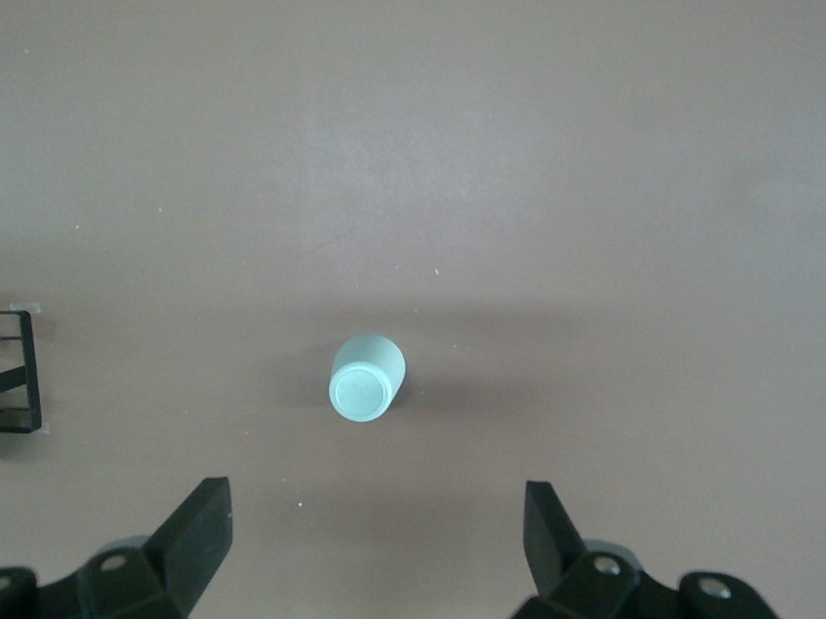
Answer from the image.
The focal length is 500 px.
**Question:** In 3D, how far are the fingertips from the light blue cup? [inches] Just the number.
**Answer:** 11.3

